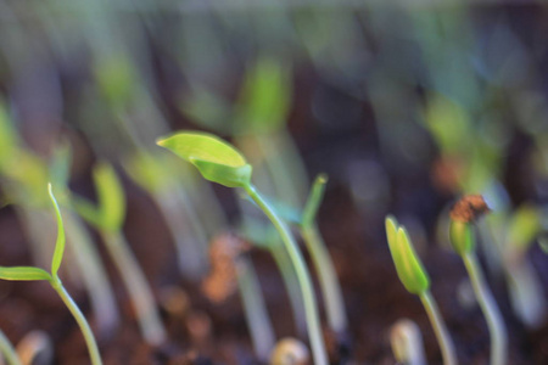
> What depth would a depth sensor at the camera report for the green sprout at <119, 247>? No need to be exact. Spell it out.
Sixteen centimetres.
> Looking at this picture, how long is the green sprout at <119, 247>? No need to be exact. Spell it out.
Three centimetres.
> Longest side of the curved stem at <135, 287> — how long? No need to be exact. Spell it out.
Two centimetres.
